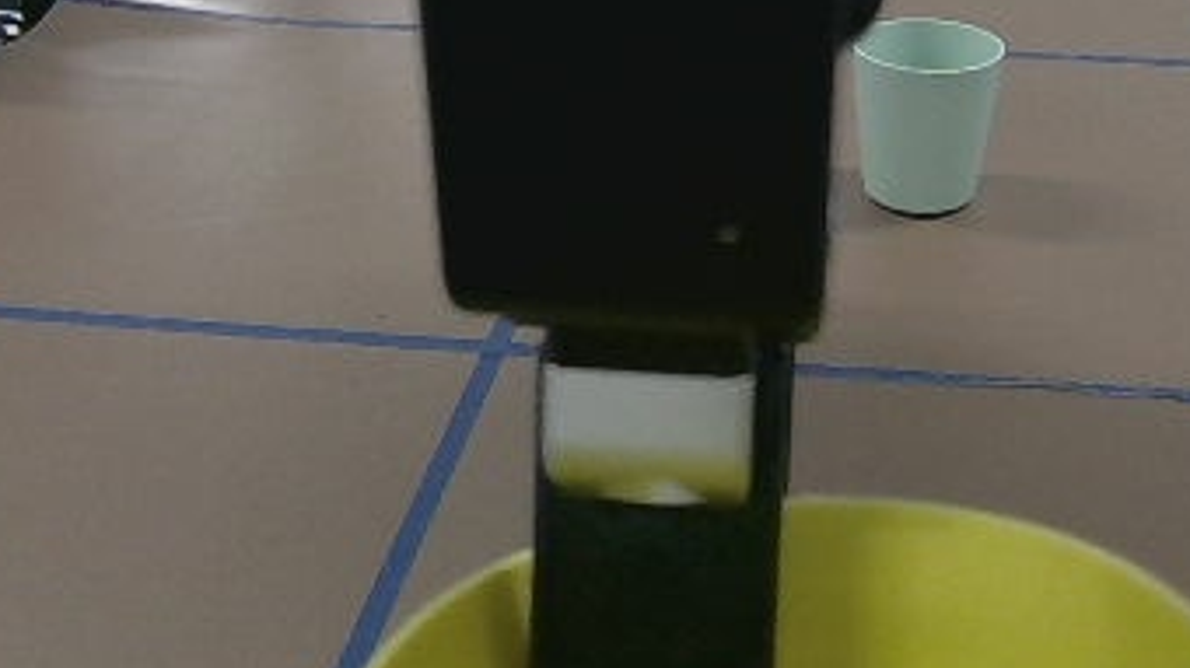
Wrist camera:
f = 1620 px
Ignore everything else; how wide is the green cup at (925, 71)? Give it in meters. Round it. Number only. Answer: 0.07
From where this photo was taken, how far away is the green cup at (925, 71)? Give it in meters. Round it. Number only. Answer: 0.80
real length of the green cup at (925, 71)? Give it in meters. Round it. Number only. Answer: 0.11
